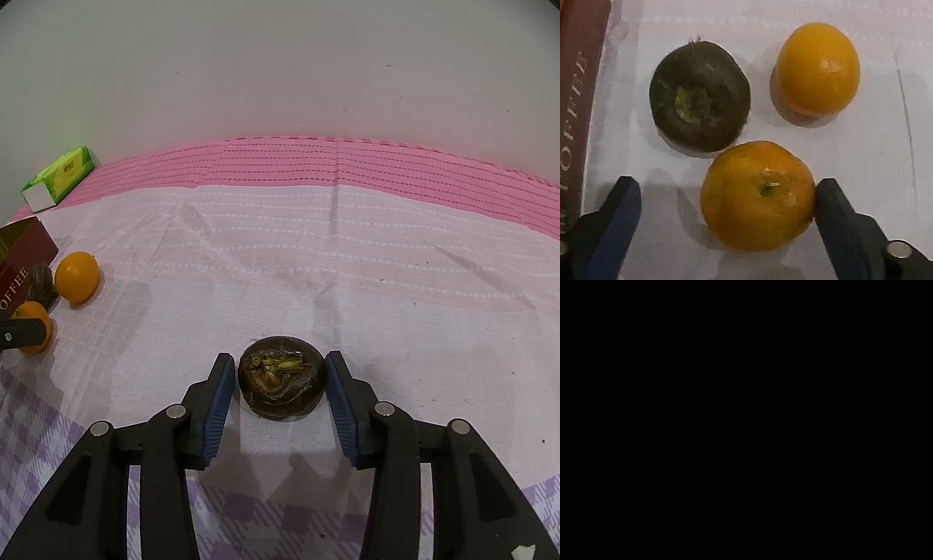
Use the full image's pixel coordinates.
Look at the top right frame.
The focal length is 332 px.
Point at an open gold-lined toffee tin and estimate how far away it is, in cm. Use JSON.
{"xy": [562, 75], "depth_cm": 11.2}
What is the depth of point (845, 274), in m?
0.077
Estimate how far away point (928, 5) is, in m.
0.175
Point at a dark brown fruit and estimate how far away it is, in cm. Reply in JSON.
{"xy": [699, 98], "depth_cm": 12.0}
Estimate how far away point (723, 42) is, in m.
0.158
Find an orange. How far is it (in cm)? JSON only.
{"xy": [817, 68], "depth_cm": 12.1}
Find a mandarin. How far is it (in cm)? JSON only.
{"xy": [757, 196], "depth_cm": 10.1}
